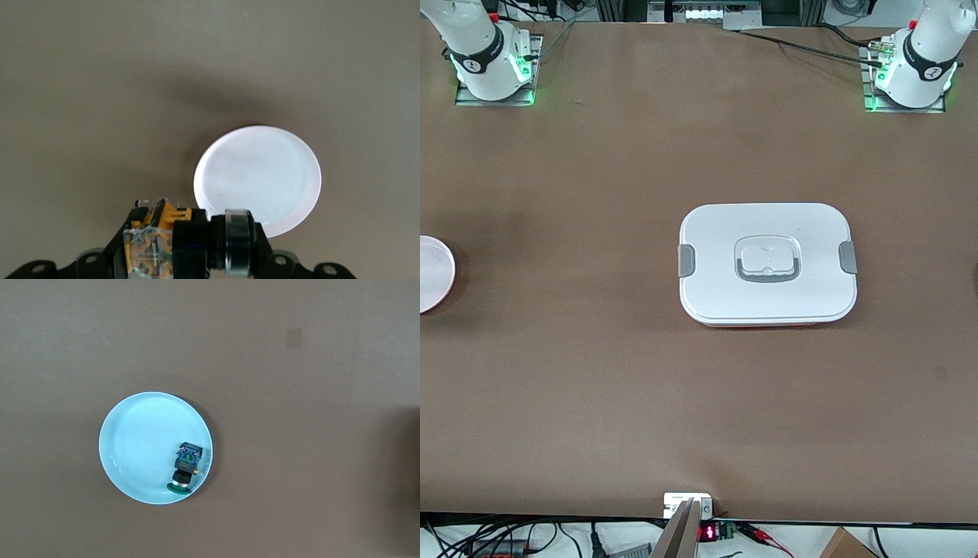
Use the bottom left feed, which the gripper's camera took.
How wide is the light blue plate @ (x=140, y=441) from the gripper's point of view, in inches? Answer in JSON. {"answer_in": 7.3}
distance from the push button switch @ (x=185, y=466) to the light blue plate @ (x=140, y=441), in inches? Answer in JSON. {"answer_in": 3.5}
